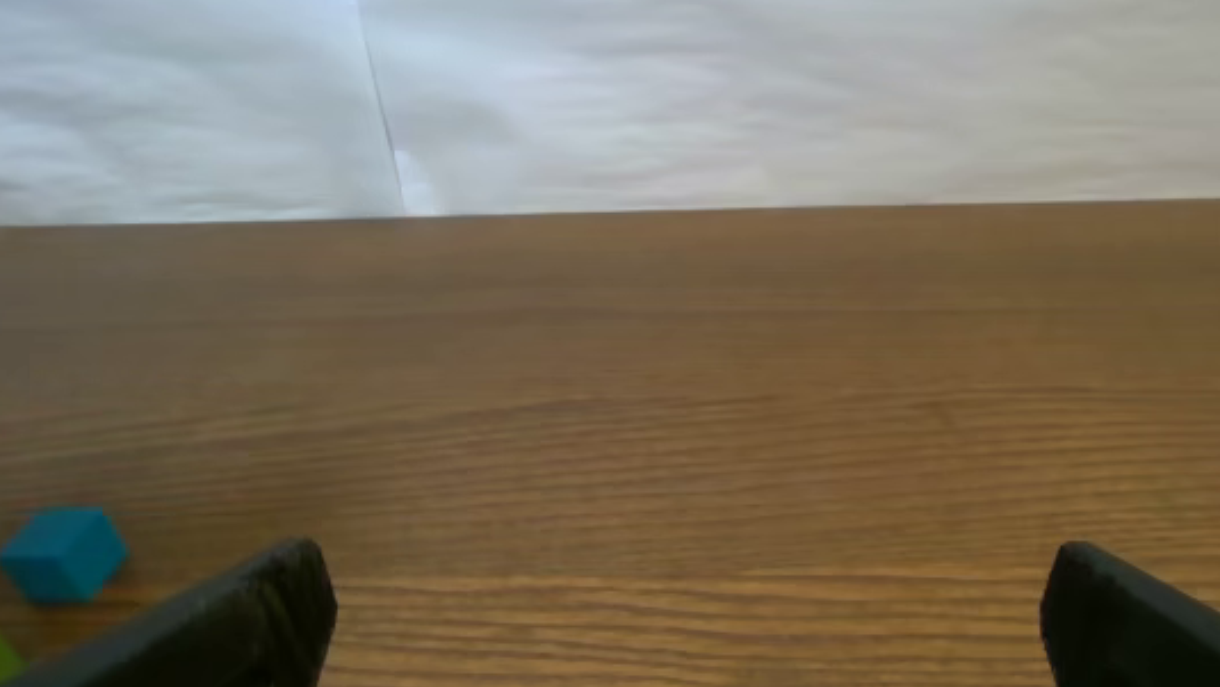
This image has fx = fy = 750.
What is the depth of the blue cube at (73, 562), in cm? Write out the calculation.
Real span ≈ 4.1 cm
Edge pixels: (30, 519), (101, 590)
Apparent span = √((101 - 30)² + (590 - 519)²) = 100 px
Distance = focal length · real span / apparent span = 750 · 4.1 / 100 = 30.7 cm
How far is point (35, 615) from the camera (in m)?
0.299
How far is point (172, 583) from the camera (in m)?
0.311
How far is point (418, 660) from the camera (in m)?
0.279
